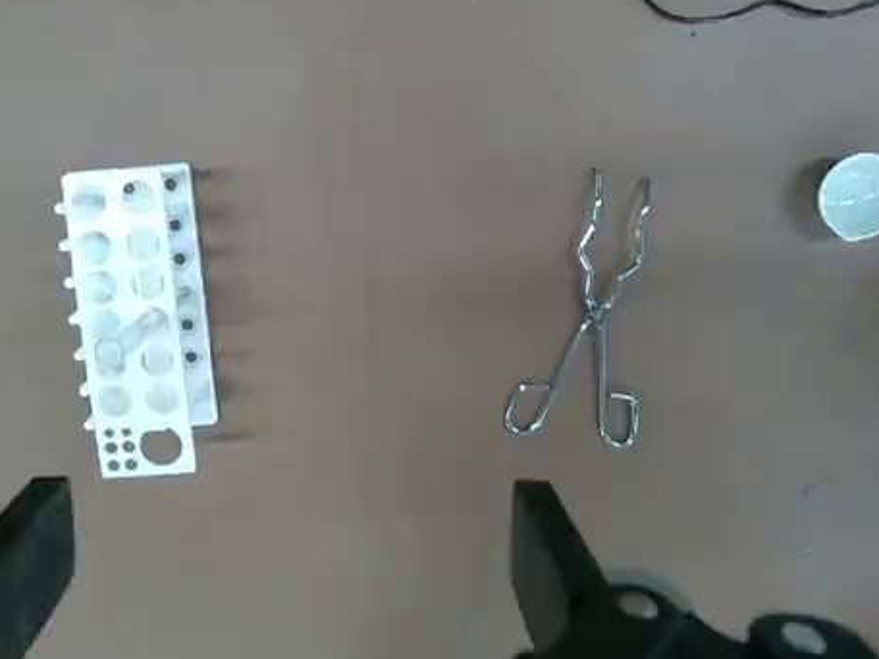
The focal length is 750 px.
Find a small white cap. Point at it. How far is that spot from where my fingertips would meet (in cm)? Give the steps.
Where the fingertips would meet: pixel (297, 490), depth: about 15.6 cm
Small white cap: pixel (860, 197), depth: about 57.6 cm
Ahead = object depth - fingertip depth = 57.6 - 15.6 = 42.0 cm
Right of the fingertips: about 41.5 cm
Down from the fingertips: about -9.0 cm
Distance = sqrt(ahead^2 + right^2 + down^2) = sqrt(42.0^2 + 41.5^2 + (-9.0)^2) = 59.7 cm
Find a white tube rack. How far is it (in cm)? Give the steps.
Position in the image: (132, 322)
Edge pixels: (123, 168), (157, 474)
Size in pixels = sqrt((157 - 123)^2 + (474 - 168)^2) = 308 px
Physical size: about 22.3 cm
Distance = focal length * physical size / size in pixels = 750 * 22.3 / 308 = 54.3 cm
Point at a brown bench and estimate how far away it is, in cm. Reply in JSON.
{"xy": [353, 4], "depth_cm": 58.2}
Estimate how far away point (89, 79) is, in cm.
59.6
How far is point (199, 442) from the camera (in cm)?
64.3
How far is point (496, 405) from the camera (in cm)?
63.2
